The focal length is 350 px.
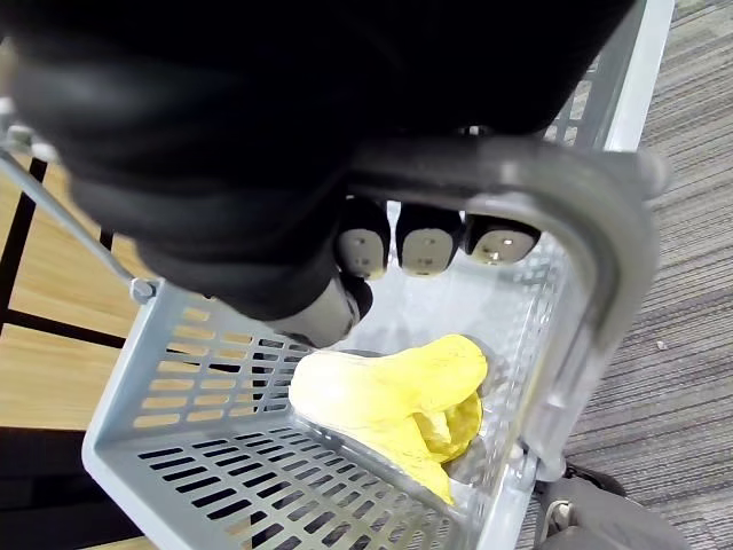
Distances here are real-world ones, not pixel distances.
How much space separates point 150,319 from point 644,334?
60.1 cm

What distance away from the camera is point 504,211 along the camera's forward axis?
2.53 inches

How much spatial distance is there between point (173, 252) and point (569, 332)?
0.09m

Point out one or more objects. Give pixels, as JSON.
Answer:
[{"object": "yellow vegetable", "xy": [396, 401]}]

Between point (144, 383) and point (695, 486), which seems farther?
point (695, 486)

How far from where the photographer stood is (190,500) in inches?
8.94

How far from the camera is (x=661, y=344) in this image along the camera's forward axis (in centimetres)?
47.2

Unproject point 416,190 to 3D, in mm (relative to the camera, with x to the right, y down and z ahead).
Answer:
(11, -19, 66)

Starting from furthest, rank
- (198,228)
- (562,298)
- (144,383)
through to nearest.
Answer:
(144,383) > (562,298) > (198,228)

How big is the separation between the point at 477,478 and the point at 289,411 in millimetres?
200

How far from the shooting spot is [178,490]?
0.772 ft

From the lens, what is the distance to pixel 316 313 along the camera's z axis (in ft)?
0.30

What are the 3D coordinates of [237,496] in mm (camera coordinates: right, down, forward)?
(-84, 146, 243)

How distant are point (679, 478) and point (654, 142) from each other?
1.588 ft

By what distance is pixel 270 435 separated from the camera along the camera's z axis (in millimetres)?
344

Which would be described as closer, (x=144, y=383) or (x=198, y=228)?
(x=198, y=228)

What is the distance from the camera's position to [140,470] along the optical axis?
0.788 ft

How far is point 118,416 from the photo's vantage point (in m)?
0.25
